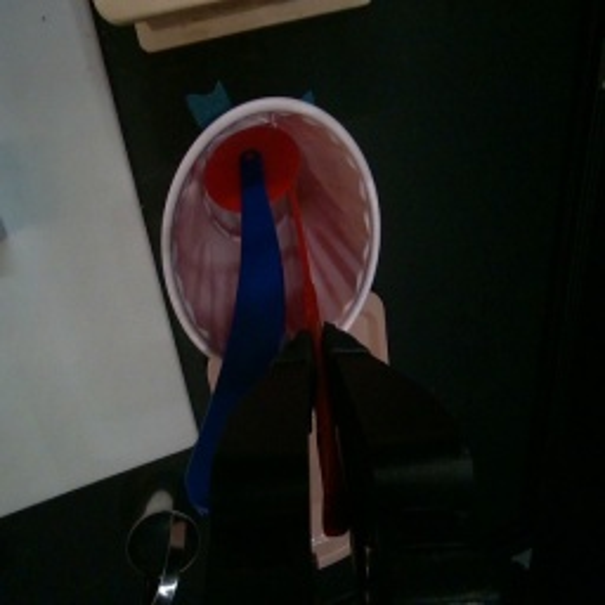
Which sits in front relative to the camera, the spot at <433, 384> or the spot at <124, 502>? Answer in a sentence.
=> Checking the spot at <433, 384> against the spot at <124, 502>, the one with less depth is the spot at <124, 502>.
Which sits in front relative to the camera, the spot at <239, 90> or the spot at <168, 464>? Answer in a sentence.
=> Checking the spot at <239, 90> against the spot at <168, 464>, the one with less depth is the spot at <239, 90>.
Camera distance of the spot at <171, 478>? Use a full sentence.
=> The distance between the camera and the spot at <171, 478> comes out to 31.7 cm.
